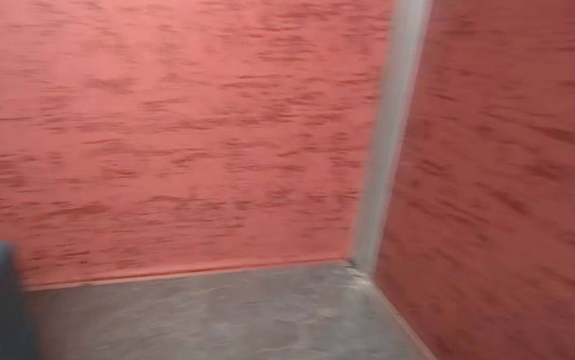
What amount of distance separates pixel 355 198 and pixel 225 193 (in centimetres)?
25.9

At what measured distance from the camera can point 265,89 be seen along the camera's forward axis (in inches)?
23.38

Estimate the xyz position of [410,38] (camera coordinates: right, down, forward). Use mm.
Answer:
(178, -198, 611)

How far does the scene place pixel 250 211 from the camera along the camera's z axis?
0.66 m

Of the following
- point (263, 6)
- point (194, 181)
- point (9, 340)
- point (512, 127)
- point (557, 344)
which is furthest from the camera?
point (194, 181)

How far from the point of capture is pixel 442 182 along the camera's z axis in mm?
579

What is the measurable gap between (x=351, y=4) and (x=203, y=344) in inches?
20.80

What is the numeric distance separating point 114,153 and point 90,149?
0.125 ft

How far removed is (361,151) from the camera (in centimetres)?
69.5

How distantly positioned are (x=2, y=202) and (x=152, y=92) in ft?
1.02

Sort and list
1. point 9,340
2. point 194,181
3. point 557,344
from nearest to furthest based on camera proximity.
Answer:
point 9,340 → point 557,344 → point 194,181

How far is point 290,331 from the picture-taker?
535 mm

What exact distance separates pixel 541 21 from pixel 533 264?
0.24 meters

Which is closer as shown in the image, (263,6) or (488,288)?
(488,288)

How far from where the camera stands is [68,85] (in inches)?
19.26

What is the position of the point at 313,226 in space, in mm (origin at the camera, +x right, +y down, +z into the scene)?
(46, 89, 721)

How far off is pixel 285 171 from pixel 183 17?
0.954ft

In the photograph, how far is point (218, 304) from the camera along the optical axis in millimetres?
566

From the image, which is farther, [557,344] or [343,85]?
[343,85]

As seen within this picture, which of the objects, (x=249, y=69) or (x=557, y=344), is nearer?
(x=557, y=344)

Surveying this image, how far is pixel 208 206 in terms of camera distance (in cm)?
63.2

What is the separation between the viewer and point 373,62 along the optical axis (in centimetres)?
64.0

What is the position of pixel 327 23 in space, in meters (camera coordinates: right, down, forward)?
(0.053, -0.221, 0.591)
